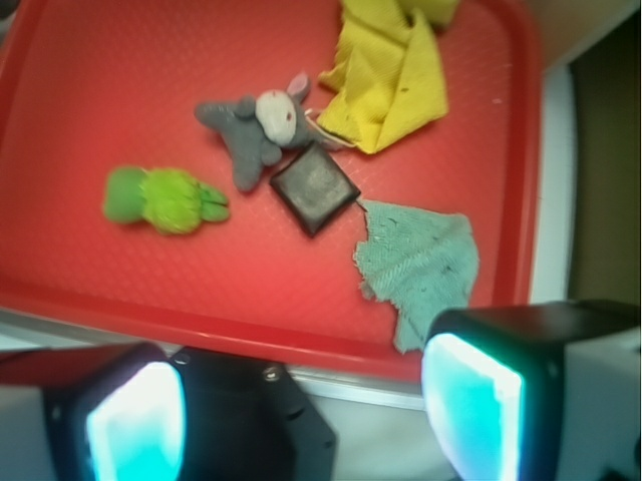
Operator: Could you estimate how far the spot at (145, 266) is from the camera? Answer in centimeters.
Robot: 22.9
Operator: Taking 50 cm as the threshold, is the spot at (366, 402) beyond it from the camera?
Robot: no
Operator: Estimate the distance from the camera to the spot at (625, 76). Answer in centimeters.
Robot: 19.3
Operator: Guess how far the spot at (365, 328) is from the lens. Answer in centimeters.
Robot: 22.8
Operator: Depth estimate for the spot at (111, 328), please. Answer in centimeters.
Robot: 21.6
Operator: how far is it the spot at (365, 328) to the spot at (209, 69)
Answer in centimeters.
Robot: 21.6
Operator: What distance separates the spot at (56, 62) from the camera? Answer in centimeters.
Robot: 23.6
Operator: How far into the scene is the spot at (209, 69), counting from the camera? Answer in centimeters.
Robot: 23.5
